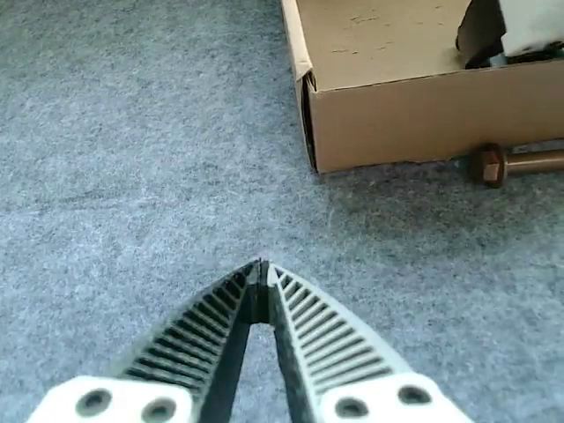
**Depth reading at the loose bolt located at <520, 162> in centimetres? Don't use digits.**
eighteen centimetres

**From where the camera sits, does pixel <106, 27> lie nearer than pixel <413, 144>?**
nope

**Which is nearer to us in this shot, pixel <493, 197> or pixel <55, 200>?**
pixel <493, 197>

